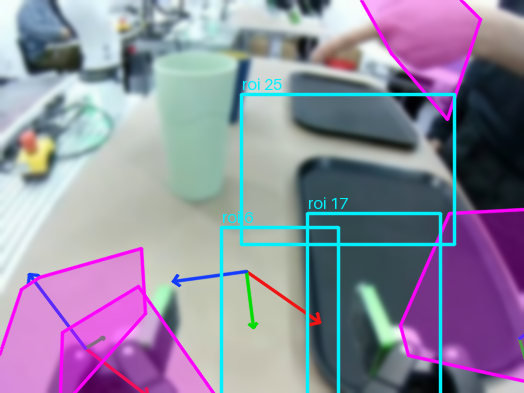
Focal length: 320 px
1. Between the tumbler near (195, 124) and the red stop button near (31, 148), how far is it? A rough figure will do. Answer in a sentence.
Going straight from the red stop button near (31, 148) to the tumbler near (195, 124) covers 49 cm.
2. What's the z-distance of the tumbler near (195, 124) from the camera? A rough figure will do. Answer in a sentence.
The range from the camera to the tumbler near (195, 124) is 30 cm.
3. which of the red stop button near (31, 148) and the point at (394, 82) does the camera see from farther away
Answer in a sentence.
Of the red stop button near (31, 148) and the point at (394, 82), the more remote from the camera is the point at (394, 82).
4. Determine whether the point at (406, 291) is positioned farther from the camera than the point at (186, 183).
No
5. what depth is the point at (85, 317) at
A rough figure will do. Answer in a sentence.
From where the picture was taken, the point at (85, 317) is about 24 cm away.
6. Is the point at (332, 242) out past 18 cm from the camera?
Yes
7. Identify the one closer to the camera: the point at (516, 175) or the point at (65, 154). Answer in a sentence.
The nearer to the camera, of the point at (516, 175) and the point at (65, 154), is the point at (516, 175).
